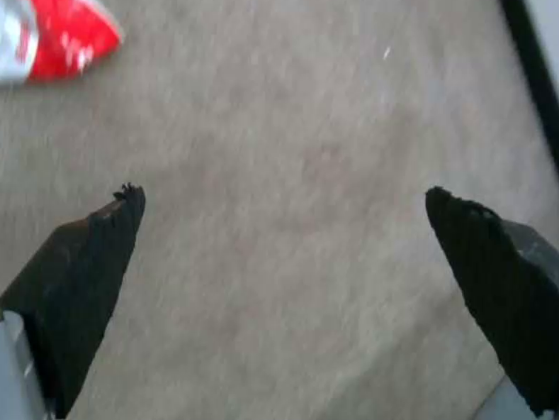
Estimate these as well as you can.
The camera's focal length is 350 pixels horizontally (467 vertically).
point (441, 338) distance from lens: 48.2 cm
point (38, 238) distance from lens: 25.6 cm
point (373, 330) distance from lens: 42.2 cm
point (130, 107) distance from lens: 31.4 cm
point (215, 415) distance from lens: 30.6 cm
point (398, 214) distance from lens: 48.6 cm
